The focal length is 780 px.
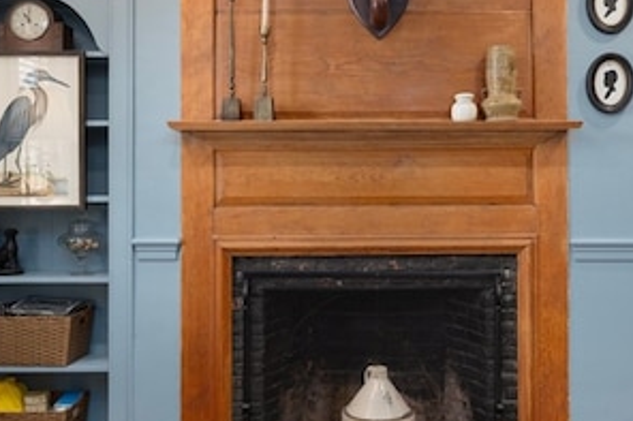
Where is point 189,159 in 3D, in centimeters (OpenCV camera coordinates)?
(-52, -21, 326)

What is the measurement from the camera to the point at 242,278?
3248mm

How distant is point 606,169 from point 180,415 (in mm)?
2035

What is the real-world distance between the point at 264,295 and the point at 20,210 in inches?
46.9

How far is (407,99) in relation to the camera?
3.21 meters

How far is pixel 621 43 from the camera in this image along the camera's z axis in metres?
3.13

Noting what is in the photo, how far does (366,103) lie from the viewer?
127 inches

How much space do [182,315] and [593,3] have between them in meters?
2.13

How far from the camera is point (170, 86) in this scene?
3.28m

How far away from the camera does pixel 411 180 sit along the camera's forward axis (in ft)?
10.5

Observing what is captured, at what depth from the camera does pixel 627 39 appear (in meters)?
3.13

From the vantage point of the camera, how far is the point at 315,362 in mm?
3395

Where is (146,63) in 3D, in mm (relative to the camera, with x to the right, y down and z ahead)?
(-699, -615, 3284)

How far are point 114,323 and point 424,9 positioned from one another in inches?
72.1

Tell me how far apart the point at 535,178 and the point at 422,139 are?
1.66 ft

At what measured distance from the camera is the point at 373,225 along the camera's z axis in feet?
10.5

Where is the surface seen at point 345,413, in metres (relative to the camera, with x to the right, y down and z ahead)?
(0.12, 0.78, 3.01)

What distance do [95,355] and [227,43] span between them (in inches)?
58.3
